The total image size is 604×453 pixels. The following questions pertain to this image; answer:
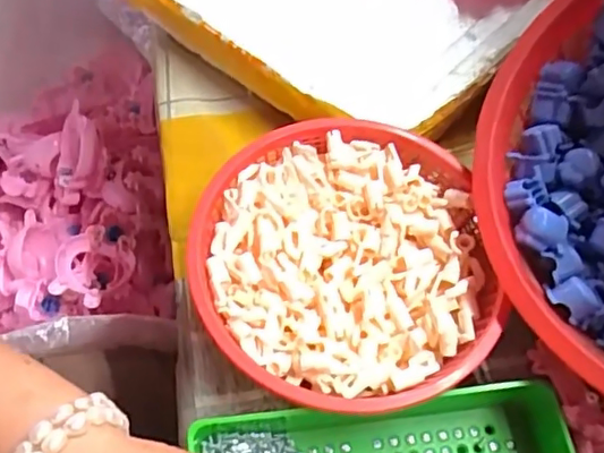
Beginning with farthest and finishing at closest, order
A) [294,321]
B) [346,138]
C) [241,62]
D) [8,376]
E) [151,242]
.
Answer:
1. [151,242]
2. [241,62]
3. [346,138]
4. [294,321]
5. [8,376]

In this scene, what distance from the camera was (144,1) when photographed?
0.38 m

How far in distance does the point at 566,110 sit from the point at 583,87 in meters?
0.01

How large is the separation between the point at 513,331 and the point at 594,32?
0.14 meters

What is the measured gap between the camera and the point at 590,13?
298 millimetres

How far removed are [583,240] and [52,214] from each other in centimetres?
48.4

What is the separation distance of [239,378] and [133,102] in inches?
17.80

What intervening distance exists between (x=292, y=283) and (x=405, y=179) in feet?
0.25

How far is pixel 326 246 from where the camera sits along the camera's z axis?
29.0 centimetres

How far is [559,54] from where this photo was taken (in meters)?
0.30

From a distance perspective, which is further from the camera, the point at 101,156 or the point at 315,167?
the point at 101,156

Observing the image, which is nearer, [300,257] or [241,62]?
[300,257]

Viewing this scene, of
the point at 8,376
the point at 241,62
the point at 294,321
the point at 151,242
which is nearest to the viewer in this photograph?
the point at 8,376

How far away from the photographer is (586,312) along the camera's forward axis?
0.26 meters

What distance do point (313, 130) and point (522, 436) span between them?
0.17 m

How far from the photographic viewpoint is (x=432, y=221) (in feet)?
0.98

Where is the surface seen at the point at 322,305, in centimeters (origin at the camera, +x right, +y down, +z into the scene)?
(0.9, 3.5, 28.1)

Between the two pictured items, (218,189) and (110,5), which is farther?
(110,5)

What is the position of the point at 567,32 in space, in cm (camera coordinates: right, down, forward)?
(12.2, -9.0, 29.9)

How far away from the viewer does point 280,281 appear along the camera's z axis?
0.28 metres

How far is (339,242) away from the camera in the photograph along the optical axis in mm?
291

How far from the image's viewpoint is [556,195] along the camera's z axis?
0.29 meters

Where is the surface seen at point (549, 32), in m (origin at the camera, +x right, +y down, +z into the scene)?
(0.113, -0.089, 0.297)
